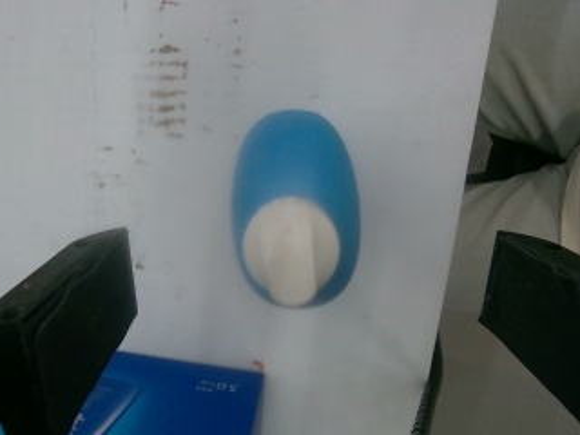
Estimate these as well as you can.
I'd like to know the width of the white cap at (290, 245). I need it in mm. 32 mm
